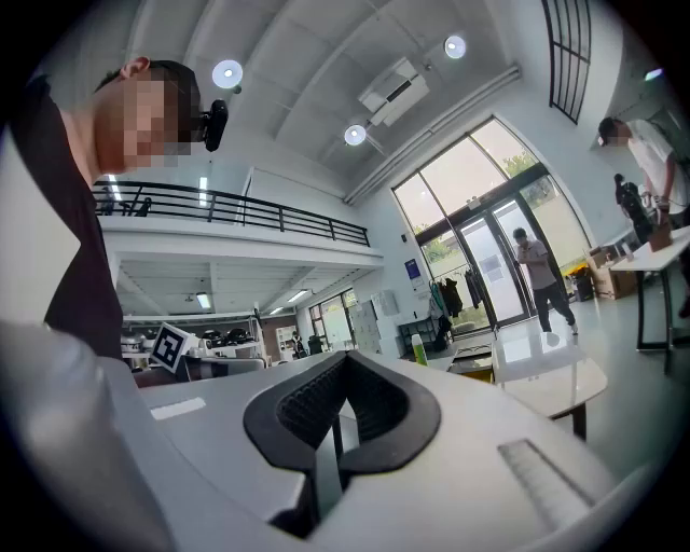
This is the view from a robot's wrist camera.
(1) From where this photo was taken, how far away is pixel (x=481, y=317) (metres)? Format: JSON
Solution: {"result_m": 2.95}
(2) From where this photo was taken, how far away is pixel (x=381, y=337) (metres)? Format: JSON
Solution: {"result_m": 3.89}
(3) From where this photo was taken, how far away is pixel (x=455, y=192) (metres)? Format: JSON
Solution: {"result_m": 3.35}
